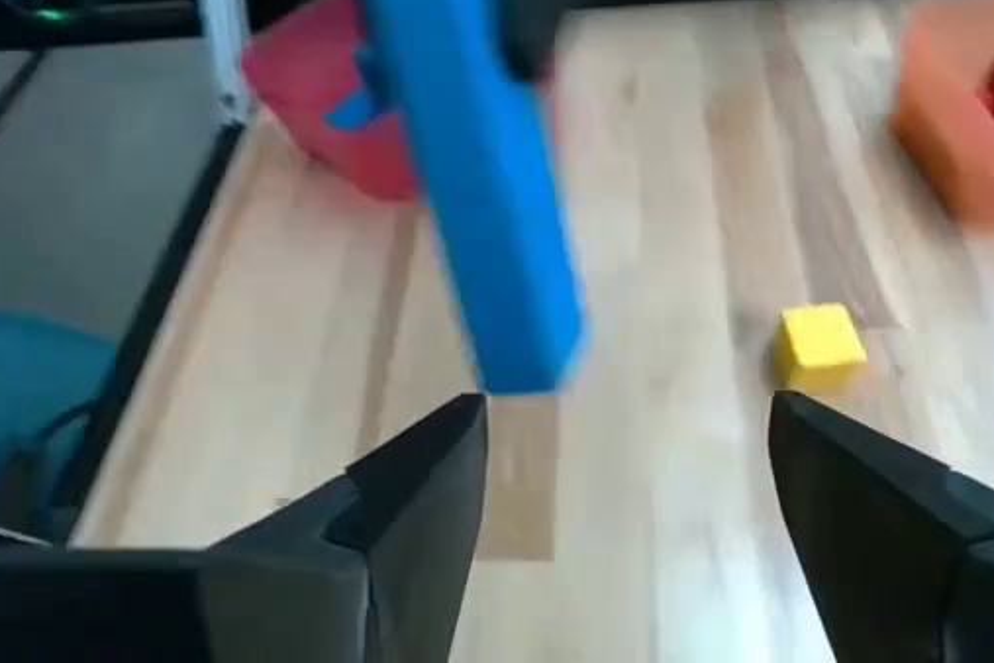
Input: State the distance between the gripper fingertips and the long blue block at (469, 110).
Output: ~5.6 centimetres
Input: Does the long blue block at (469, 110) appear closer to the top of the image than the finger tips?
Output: yes
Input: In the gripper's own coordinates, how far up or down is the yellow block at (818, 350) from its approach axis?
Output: down: 6.0 centimetres
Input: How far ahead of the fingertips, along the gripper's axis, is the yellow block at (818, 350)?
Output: ~16.5 centimetres
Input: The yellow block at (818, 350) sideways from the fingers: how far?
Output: right: 10.4 centimetres
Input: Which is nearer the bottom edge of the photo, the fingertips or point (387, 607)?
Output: point (387, 607)
